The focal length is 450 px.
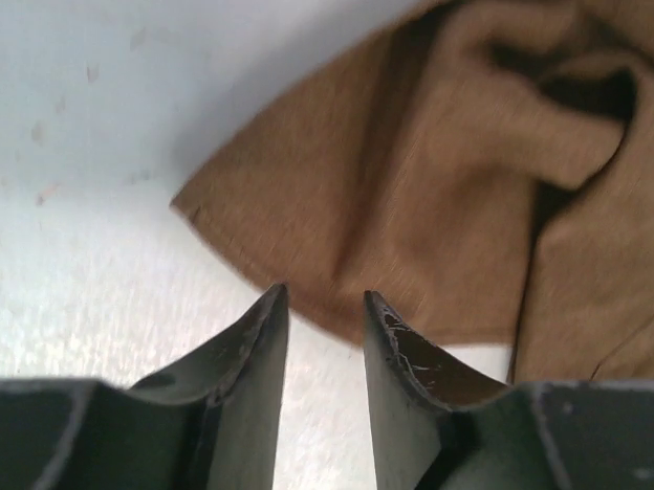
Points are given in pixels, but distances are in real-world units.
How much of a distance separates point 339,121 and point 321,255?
0.060 metres

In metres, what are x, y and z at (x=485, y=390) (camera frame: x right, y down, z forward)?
(0.025, 0.023, 0.072)

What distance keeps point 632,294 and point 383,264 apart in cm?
19.8

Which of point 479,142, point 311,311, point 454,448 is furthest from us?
point 311,311

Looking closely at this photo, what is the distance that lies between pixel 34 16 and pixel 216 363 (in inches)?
5.12

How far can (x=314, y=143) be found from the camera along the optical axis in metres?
0.193

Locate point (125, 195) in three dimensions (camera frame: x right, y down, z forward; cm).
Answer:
(-7.5, -1.8, 16.7)

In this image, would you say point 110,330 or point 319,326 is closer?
point 110,330

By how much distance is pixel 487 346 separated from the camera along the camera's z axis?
28.8cm

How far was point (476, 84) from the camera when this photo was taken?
172mm

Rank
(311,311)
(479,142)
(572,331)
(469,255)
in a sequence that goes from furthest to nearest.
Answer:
(572,331)
(469,255)
(311,311)
(479,142)

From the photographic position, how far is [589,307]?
294 millimetres

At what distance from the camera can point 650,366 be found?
0.347 meters

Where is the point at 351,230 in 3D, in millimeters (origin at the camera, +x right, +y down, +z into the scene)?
(11, -6, 207)

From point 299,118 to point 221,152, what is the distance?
0.117 ft

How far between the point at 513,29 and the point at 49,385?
0.223 m

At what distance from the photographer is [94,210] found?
164 mm

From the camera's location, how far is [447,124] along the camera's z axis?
0.585ft

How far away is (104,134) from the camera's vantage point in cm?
15.9

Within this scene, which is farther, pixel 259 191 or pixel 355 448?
pixel 355 448

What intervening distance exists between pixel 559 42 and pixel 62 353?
10.33 inches

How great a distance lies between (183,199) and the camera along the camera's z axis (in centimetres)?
17.0

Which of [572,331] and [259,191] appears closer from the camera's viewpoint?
[259,191]
